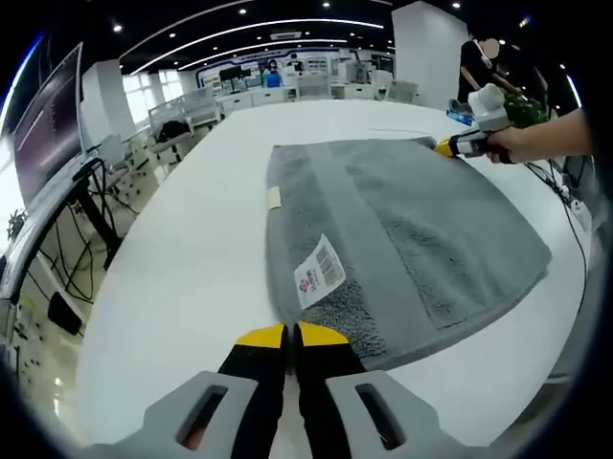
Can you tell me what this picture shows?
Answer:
A grey towel with a white label lies spread on a white table in a bright office-like room, with a yellow-tipped gripper in front and a hand holding another device at the far right corner.
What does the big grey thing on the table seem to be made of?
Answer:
It seems to be made of soft, fluffy fabric, like terry cloth.
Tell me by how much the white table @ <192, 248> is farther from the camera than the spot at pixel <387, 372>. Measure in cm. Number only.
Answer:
9.4
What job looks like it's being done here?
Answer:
It looks like a towel laid out on a table is being handled with grippers, perhaps to fold or straighten it.
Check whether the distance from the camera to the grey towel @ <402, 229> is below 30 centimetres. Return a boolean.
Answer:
True
